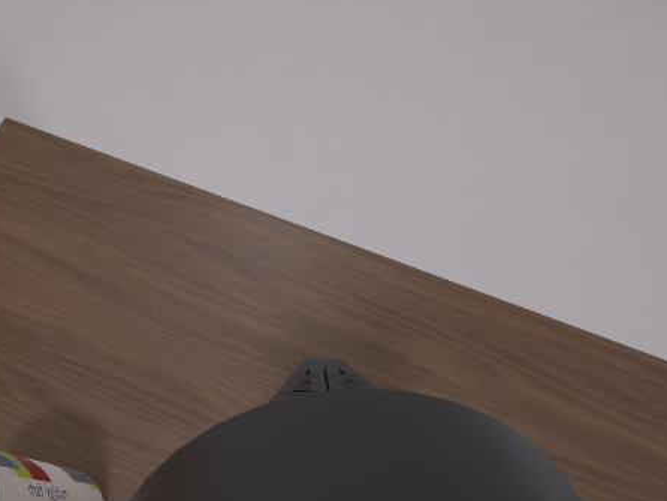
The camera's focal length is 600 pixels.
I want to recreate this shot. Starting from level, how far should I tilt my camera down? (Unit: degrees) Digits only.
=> 65
